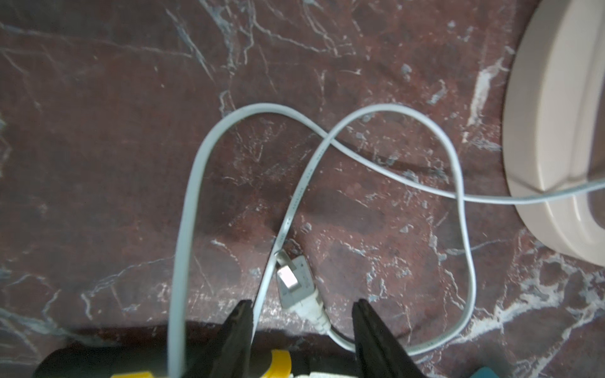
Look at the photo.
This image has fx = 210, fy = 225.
**How far are pixel <245, 31> and pixel <395, 216> from each other?
1. 0.133 m
2. 0.039 m
3. 0.072 m
4. 0.021 m**
1

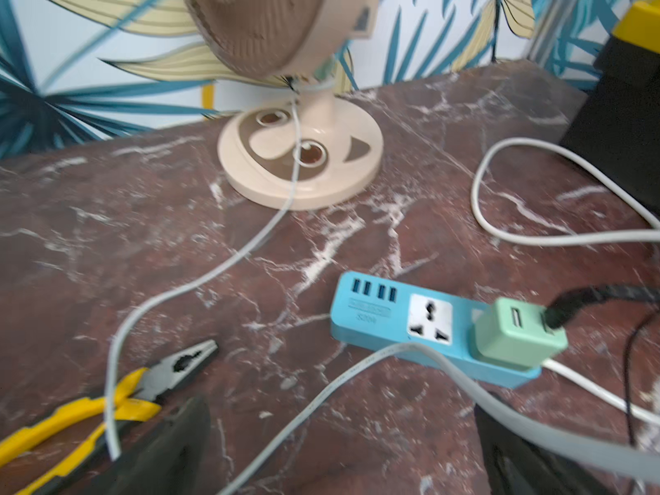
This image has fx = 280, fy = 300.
**How far are pixel <252, 420> and pixel <97, 321> from each other?
1. 0.292 m
2. 0.507 m
3. 0.168 m
4. 0.881 m**
3

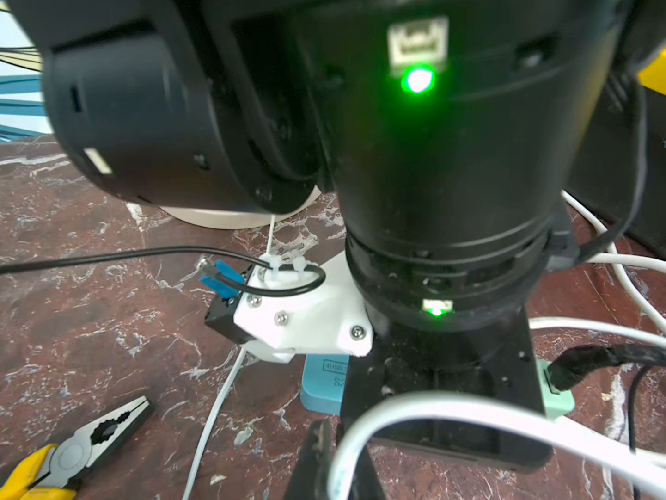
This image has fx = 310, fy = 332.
**How far are pixel <33, 75> and pixel <444, 439> from each other?
1. 0.359 m
2. 0.746 m
3. 1.075 m
4. 0.517 m**
4

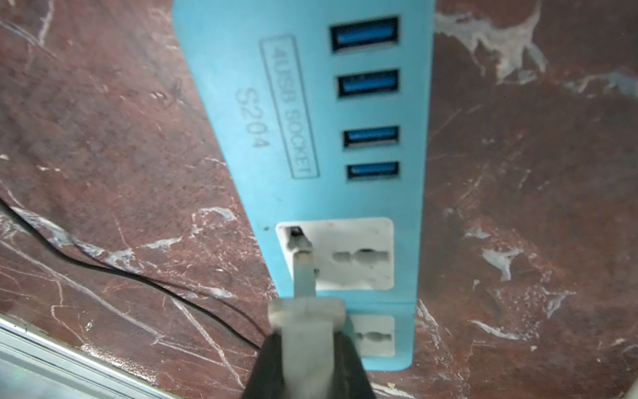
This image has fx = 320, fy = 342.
**How far are pixel <111, 213> and pixel <172, 372> from each other?
1. 0.183 m
2. 0.278 m**
1

